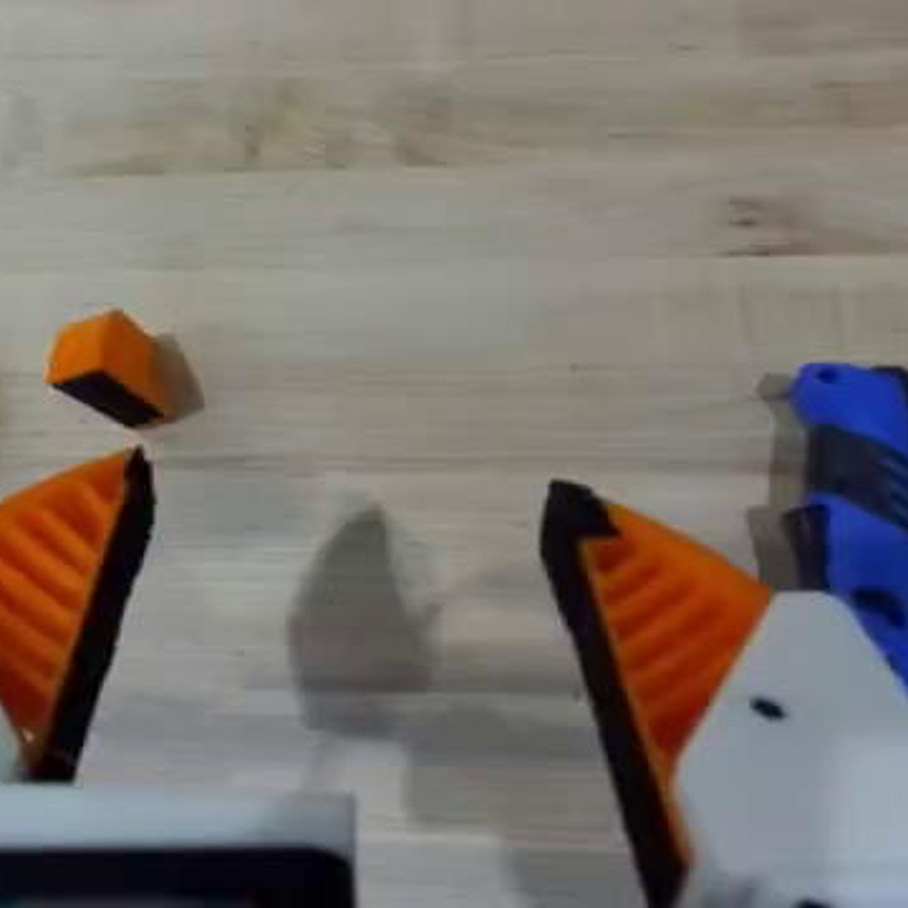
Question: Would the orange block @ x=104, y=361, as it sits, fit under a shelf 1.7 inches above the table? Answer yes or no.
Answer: no

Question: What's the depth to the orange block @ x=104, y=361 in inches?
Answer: 12.7 inches

